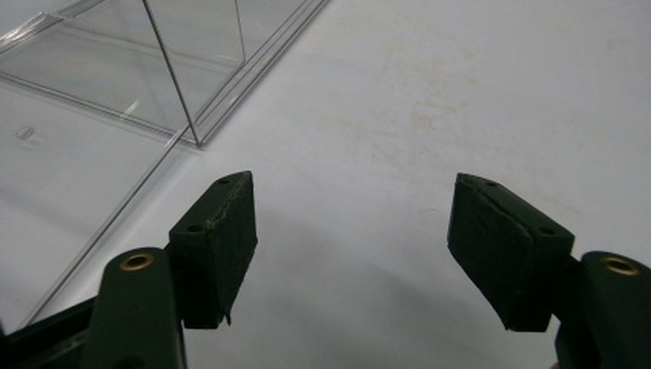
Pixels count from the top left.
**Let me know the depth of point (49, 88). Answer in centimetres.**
17.8 cm

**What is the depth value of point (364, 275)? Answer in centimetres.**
12.4 cm

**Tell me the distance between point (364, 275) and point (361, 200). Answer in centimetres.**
3.3 cm

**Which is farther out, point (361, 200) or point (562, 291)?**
Point (361, 200)

